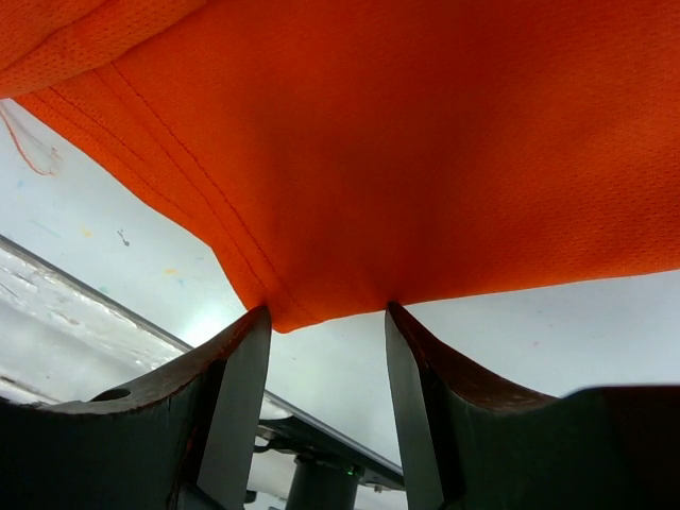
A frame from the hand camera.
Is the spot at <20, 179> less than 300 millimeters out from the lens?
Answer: Yes
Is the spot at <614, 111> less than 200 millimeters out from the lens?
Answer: Yes
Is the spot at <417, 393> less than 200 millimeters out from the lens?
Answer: Yes
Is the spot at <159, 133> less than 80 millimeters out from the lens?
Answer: No
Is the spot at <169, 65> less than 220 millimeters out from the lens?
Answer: Yes
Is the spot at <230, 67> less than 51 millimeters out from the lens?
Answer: No
